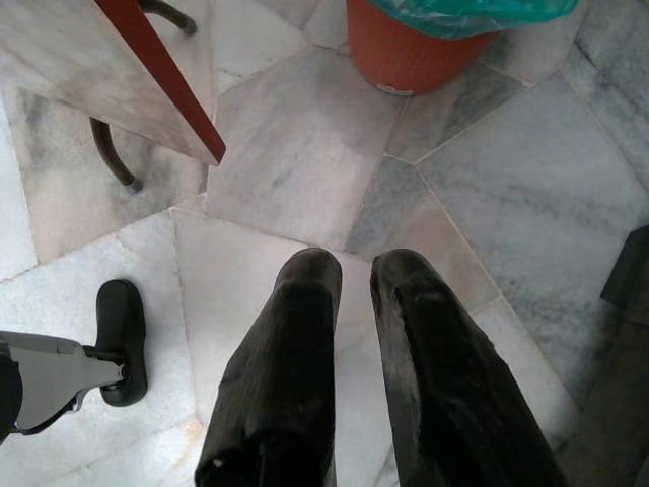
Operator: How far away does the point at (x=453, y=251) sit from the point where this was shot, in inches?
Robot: 26.0 in.
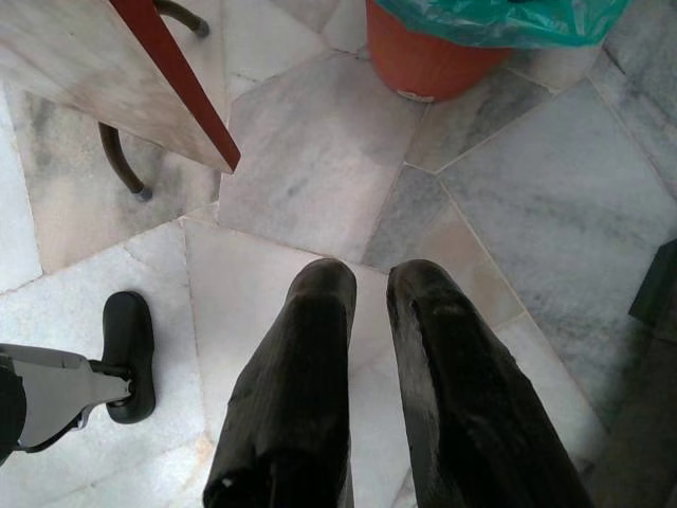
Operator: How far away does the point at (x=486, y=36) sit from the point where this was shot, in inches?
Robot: 14.7 in.
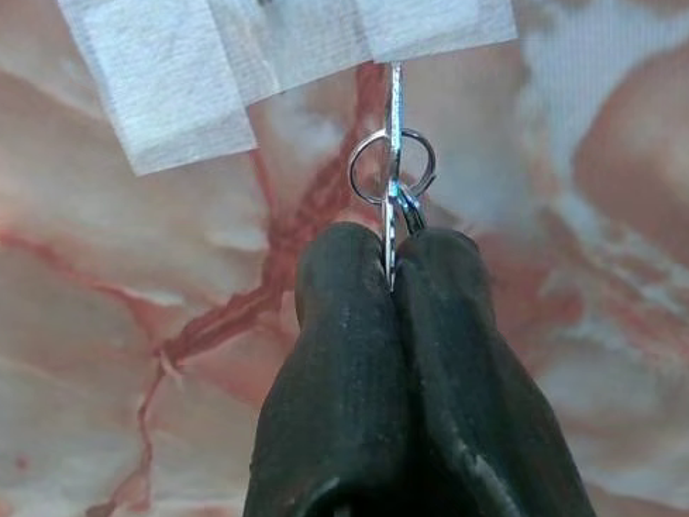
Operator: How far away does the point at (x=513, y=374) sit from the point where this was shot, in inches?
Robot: 2.6 in.
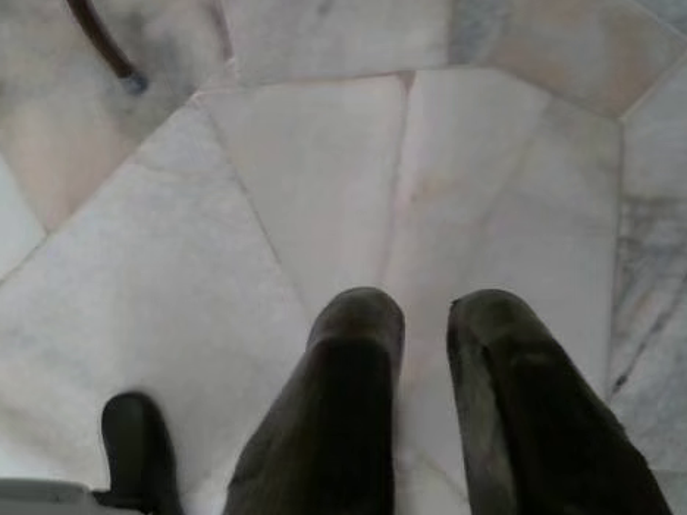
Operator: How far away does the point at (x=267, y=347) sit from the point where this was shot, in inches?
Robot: 25.7 in.
